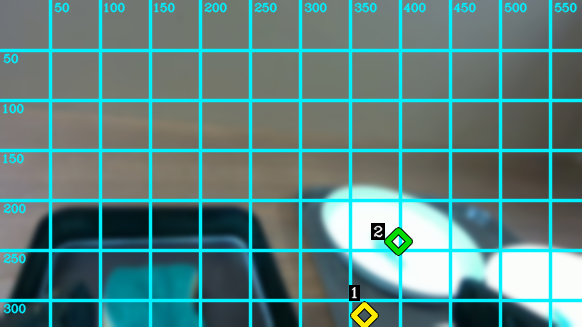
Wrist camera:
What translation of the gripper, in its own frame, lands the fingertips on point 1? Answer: 3.2 inches right, then 7.5 inches down, then 6.5 inches forward.
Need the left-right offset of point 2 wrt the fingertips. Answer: 5.8 inches right.
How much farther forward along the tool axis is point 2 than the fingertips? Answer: 11.0 inches.
